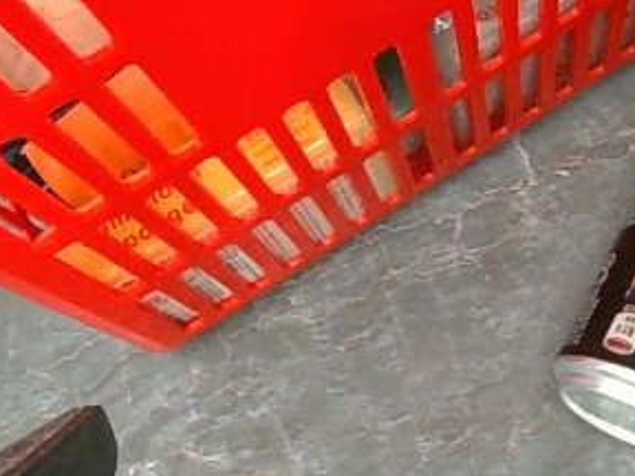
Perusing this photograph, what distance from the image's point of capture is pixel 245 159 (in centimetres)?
27.6

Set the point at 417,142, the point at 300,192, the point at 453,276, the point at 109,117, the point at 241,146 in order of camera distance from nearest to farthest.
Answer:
the point at 109,117, the point at 241,146, the point at 300,192, the point at 417,142, the point at 453,276

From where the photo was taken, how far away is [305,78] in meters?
0.259

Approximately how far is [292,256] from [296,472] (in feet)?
0.255

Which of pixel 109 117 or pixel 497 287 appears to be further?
pixel 497 287

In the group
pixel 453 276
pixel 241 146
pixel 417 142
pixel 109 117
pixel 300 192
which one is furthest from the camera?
pixel 453 276

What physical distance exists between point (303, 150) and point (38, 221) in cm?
7.8

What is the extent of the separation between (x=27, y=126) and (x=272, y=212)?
10.3cm

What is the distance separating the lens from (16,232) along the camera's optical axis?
0.252 meters

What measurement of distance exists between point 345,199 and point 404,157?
0.98 inches

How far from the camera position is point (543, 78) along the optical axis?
332 mm

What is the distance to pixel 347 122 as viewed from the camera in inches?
11.47

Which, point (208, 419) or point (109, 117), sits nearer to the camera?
point (109, 117)

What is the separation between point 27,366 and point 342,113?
0.179 m

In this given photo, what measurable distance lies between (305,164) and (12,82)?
107 mm

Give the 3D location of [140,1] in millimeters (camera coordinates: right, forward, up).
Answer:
(-37, 208, 49)

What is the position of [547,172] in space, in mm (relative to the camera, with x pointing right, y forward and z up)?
(89, 361, 25)

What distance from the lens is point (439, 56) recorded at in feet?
0.949

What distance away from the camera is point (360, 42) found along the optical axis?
260 millimetres

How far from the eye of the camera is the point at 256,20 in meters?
0.231

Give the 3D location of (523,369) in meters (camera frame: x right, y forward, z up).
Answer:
(0.074, 0.331, -0.047)

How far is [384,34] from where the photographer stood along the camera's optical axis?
0.859ft
